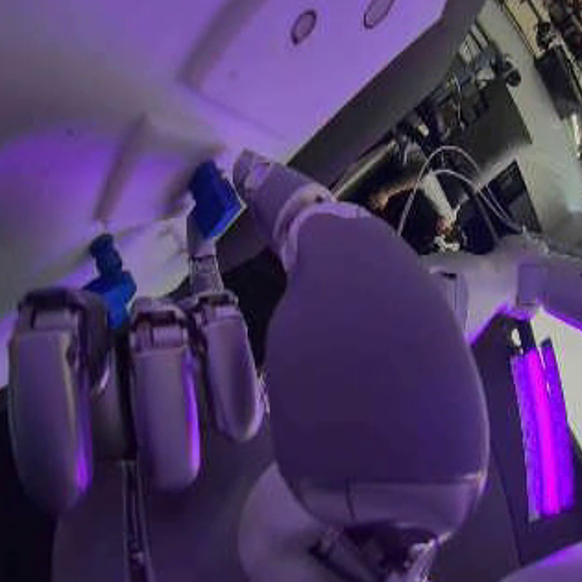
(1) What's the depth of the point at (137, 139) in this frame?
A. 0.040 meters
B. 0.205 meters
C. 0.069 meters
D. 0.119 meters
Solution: C. 0.069 meters
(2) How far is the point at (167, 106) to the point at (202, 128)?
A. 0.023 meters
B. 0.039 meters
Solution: A. 0.023 meters
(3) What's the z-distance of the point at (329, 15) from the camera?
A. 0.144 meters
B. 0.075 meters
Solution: B. 0.075 meters
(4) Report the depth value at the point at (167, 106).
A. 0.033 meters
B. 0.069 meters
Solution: B. 0.069 meters
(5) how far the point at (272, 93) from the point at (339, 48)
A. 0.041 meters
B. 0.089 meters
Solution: A. 0.041 meters
